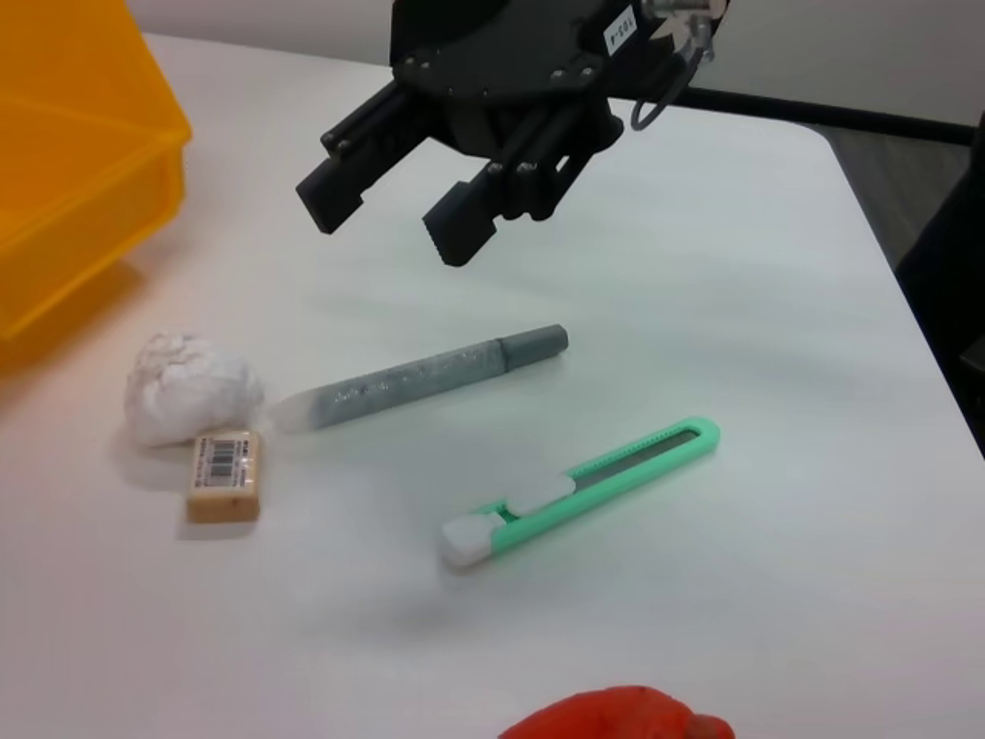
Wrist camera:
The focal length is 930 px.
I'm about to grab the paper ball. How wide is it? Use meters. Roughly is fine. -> 0.05 metres
